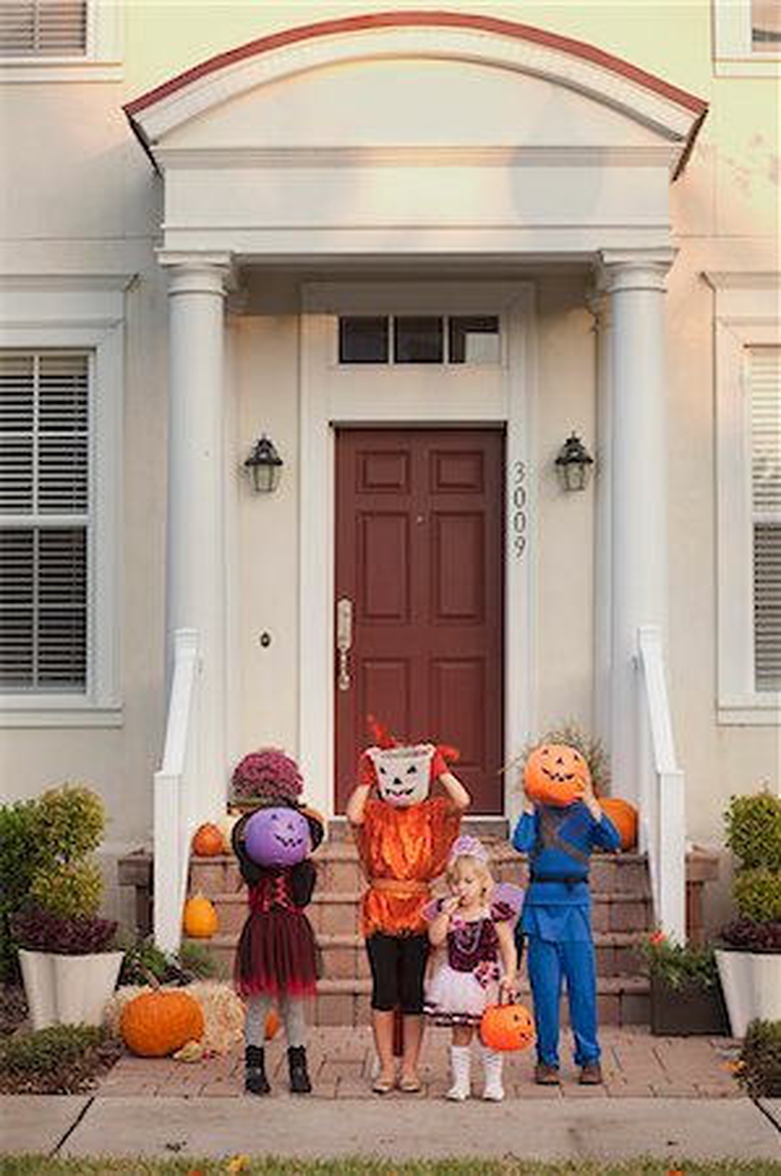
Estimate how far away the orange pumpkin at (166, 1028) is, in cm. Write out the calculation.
Edge pixels: (118, 1023), (204, 1023)
Actual size ≈ 36.5 cm
Size in pixels = 204 - 118 = 86 px
Focal length ≈ 1970 px
Distance = focal length × actual size / size in pixels = 1970 × 36.5 / 86 = 836.1 cm
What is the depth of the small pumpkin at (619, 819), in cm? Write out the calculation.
Edge pixels: (605, 796), (633, 850)
Actual size ≈ 30.2 cm
Size in pixels = √((633 - 605)² + (850 - 796)²) = 61 px
Distance = focal length × actual size / size in pixels = 1970 × 30.2 / 61 = 975.3 cm
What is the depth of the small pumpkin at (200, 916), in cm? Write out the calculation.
Edge pixels: (199, 893), (199, 939)
Actual size ≈ 21.9 cm
Size in pixels = 939 - 893 = 46 px
Distance = focal length × actual size / size in pixels = 1970 × 21.9 / 46 = 937.9 cm
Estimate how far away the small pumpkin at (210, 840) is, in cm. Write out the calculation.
Edge pixels: (208, 821), (208, 857)
Actual size ≈ 17.9 cm
Size in pixels = 857 - 821 = 36 px
Distance = focal length × actual size / size in pixels = 1970 × 17.9 / 36 = 979.5 cm
